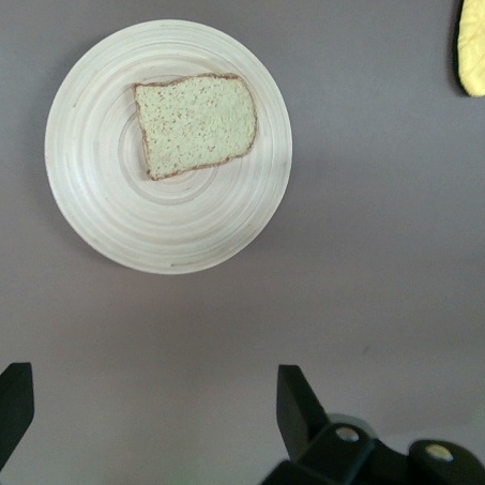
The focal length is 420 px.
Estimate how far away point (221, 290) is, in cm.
60.8
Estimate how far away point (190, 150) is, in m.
0.521
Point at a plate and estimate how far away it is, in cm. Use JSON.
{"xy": [183, 223], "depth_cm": 55.3}
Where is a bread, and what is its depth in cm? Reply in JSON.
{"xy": [197, 120], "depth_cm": 51.0}
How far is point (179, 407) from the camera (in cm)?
63.7
